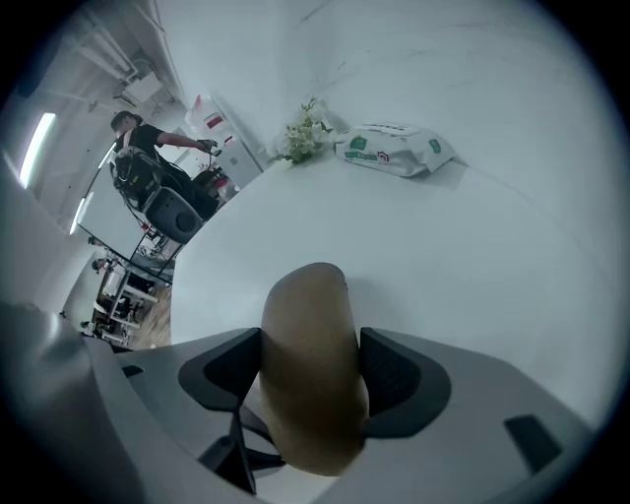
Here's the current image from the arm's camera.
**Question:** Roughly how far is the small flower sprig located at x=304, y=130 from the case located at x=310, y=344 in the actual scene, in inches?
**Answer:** Roughly 15.0 inches.

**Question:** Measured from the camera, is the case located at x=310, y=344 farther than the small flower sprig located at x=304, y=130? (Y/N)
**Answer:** N.

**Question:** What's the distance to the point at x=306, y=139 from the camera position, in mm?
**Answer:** Roughly 284 millimetres.

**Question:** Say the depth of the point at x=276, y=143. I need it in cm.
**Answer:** Roughly 29.5 centimetres.

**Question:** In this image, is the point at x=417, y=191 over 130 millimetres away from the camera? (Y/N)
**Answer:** Y.

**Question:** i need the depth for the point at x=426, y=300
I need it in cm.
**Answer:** Roughly 10.6 centimetres.

